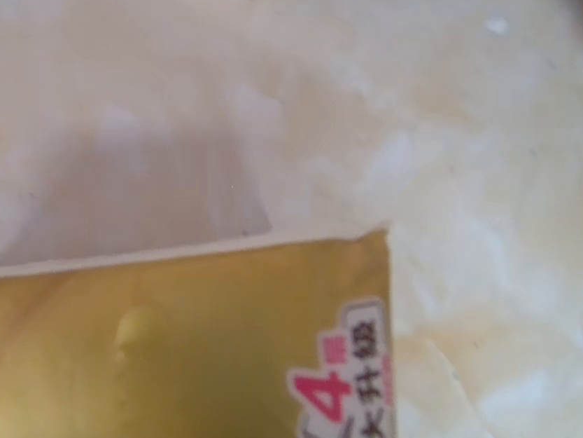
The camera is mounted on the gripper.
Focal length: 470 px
Q1. Based on this photo, what's the distance between pixel 11,190 and pixel 43,178 in millimetres? Roughly is fine.
A1. 10 millimetres

Q2. At what distance from the camera does pixel 425,211 appear in millimetres? Roughly is fine.
A2. 164 millimetres

Q3. From the camera, how far is pixel 555,174 in millimetres? Roughly is fine.
A3. 180 millimetres

Q4. Depth to pixel 533,190, please. (Unit: millimetres) Roughly is fine.
A4. 177 millimetres

Q5. Depth reading at pixel 43,178 in millimetres? Roughly is fine.
A5. 122 millimetres

